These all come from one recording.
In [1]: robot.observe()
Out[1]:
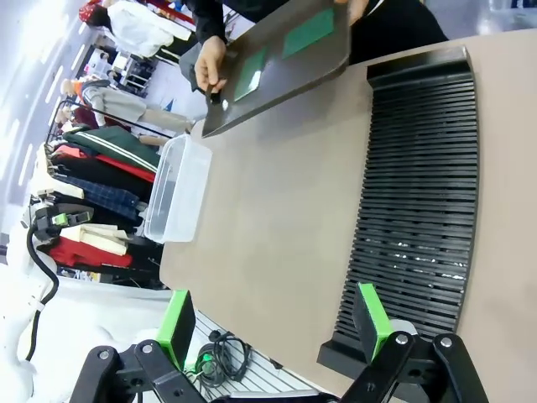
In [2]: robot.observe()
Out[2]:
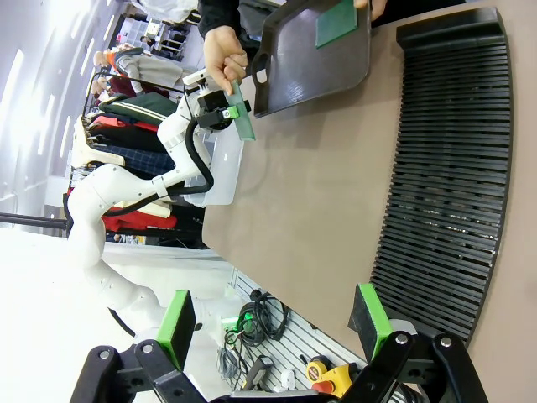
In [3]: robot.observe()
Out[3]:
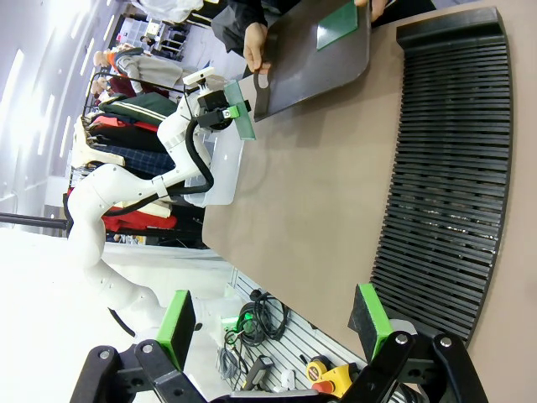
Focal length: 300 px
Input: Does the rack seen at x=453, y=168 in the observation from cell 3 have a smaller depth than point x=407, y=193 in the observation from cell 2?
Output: Yep.
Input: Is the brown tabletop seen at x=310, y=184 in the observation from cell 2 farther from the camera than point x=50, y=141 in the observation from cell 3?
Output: Nope.
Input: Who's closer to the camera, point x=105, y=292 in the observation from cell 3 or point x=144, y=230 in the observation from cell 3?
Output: Point x=105, y=292 in the observation from cell 3.
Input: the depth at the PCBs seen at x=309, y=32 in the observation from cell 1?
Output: 0.52 m.
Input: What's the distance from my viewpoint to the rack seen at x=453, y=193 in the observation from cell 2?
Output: 0.34 m.
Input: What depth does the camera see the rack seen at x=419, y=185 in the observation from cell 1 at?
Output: 0.37 m.
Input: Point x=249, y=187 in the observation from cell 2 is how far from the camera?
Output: 0.84 m.
